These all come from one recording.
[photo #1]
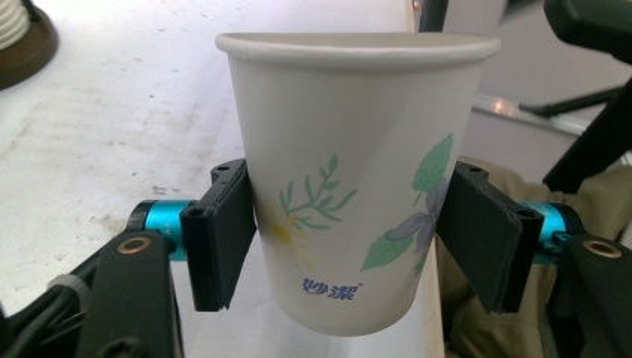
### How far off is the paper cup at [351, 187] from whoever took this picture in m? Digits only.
0.070

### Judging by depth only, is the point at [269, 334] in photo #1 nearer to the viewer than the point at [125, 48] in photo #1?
yes

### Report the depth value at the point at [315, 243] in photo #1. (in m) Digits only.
0.079

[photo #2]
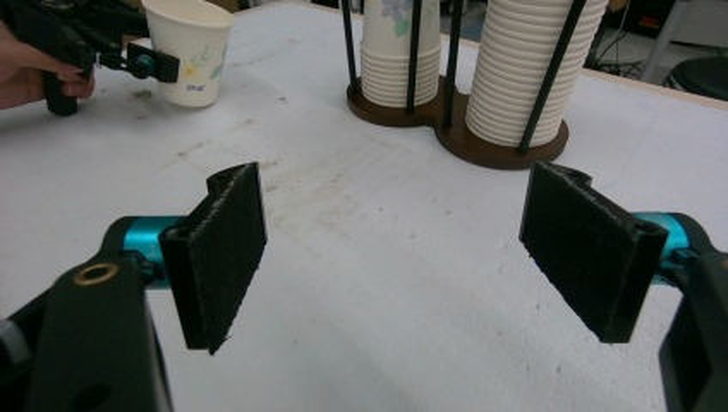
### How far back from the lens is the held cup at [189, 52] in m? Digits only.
0.323

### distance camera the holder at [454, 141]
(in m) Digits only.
0.293

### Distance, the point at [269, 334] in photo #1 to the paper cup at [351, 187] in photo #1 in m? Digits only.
0.123

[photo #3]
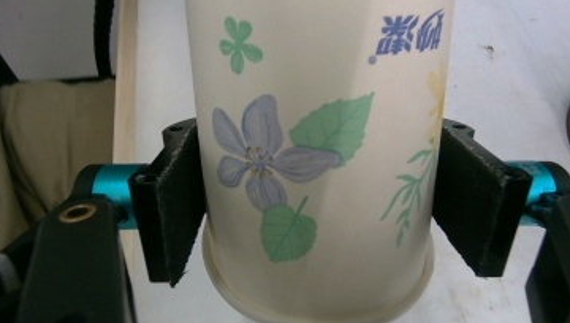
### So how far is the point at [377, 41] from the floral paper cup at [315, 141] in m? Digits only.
0.023

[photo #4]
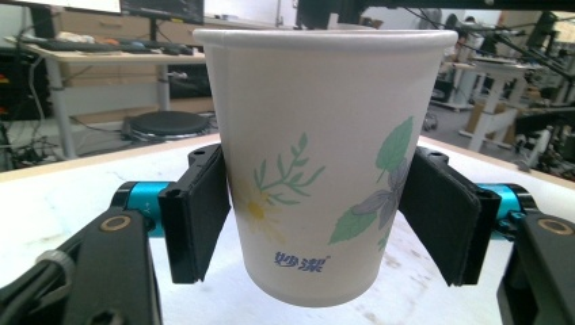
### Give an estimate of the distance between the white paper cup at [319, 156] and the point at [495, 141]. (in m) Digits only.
3.584

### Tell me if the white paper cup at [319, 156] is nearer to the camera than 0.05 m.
no

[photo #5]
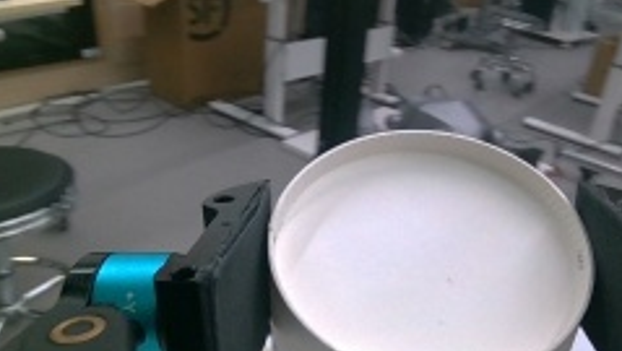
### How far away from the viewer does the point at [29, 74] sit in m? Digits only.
2.467

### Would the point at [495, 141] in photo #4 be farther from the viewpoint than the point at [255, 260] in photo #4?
yes

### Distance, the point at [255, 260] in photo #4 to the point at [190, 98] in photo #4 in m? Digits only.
2.763

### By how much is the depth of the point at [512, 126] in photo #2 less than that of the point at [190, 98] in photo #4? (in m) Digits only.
2.376

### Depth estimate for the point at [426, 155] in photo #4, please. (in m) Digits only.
0.093

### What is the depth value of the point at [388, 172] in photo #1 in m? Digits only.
0.069

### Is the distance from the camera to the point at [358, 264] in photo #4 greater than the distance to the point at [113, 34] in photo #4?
no

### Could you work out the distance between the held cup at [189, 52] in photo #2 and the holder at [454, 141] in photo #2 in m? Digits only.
0.239

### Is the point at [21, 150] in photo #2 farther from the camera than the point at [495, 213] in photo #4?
yes

